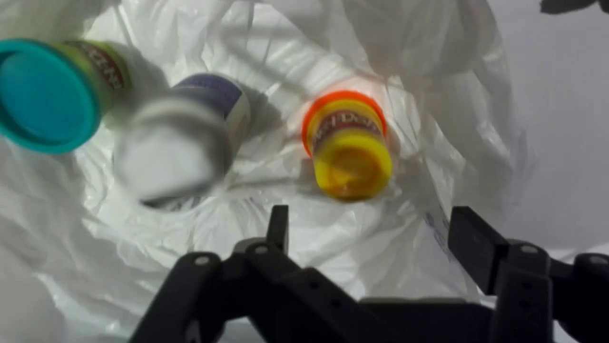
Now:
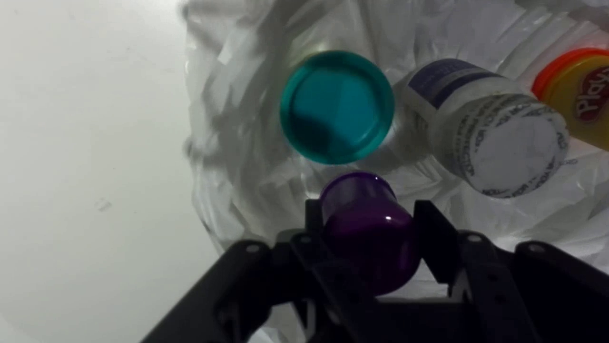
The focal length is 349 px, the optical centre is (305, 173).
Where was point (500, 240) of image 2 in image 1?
hidden
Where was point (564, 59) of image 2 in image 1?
[327, 97]
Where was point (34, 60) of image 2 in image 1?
out of view
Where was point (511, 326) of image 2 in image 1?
on the gripper
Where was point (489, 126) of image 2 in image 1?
[132, 141]
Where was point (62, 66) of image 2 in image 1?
out of view
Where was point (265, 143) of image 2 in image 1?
hidden
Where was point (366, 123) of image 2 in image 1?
[72, 117]
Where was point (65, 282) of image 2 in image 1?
out of view
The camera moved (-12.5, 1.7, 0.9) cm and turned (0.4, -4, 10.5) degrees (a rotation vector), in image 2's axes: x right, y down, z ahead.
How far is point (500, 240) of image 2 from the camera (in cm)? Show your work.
Match in image 1: hidden, so can't triangulate
Estimated depth ≈ 24.5 cm
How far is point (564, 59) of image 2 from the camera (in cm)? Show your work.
Match in image 1: (327, 97)
Lens distortion: small
With the camera's turn undone = (327, 97) rotated by (-0.4, 4, -10.5) degrees = (337, 94)
Disparity in x = 337 - 564 = -227 px
Pixels from centre = 337 - 305 = 32 px
Depth = (focal length * move right - pixels from centre * move ahead) / disparity = (349 * (-12.5) - 32 * 0.9) / (-227) = (-4362.5 - 28.8) / (-227) = -4391.3 / (-227) = 19.3 cm
